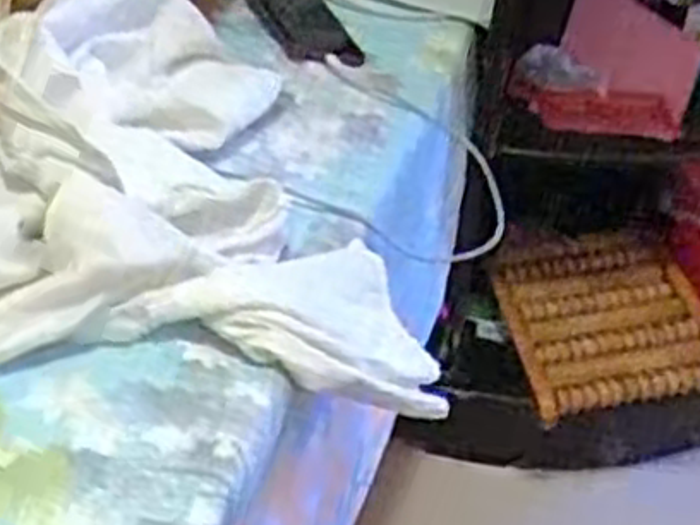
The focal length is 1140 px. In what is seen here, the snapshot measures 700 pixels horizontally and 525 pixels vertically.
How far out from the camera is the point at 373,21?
3.500 feet

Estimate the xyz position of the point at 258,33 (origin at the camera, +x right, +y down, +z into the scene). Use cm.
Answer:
(-8.2, -20.4, 100.5)

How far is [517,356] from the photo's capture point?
1344mm

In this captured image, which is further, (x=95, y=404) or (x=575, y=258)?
(x=575, y=258)

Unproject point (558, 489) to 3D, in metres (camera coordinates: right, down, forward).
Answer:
(0.245, 0.270, 1.398)

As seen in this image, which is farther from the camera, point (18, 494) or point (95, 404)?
point (95, 404)

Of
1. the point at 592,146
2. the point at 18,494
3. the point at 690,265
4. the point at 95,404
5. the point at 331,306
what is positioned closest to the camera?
the point at 18,494

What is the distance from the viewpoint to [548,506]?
55.30 inches

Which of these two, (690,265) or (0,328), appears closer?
(0,328)

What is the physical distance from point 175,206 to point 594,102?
675mm

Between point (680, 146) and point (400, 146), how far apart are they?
0.47 m

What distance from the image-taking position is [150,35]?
85.3 cm

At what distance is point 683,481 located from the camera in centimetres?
144.0

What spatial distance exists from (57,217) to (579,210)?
80.8 cm

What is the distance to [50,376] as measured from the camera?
62.6 centimetres

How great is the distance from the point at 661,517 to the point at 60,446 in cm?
104.0

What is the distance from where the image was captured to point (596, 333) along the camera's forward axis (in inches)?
50.47

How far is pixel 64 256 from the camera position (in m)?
0.64

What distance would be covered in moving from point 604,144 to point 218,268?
0.65 metres

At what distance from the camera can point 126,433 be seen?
2.006 ft

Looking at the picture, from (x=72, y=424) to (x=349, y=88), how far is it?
462 millimetres

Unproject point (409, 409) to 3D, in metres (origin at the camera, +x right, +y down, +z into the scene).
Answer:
(0.036, 0.092, 0.726)

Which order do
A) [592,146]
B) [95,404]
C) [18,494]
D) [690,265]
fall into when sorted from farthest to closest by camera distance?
[690,265] > [592,146] > [95,404] > [18,494]
